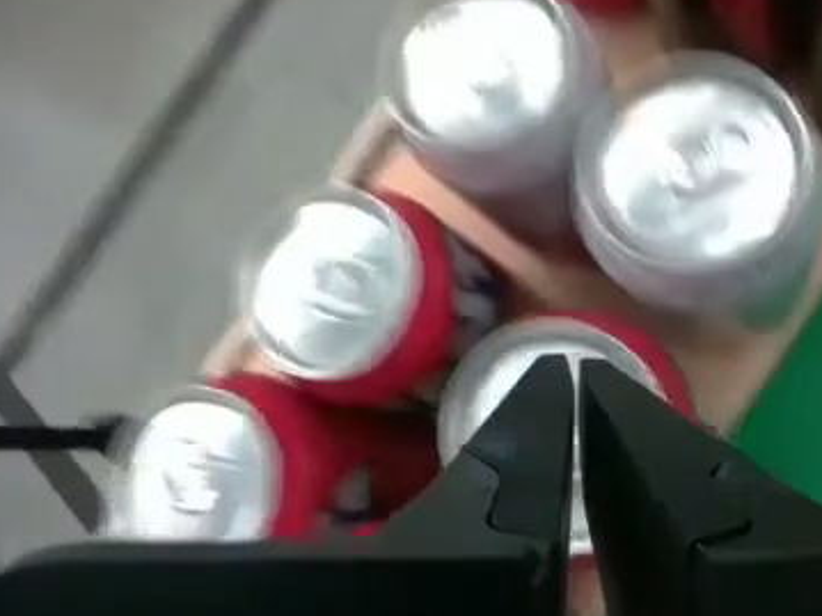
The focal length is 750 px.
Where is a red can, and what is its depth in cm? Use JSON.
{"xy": [369, 294], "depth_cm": 19.8}
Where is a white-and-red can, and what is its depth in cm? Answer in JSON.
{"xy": [253, 466], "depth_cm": 19.8}
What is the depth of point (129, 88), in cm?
166.7
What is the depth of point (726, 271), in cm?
17.2
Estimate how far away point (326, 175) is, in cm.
144.1
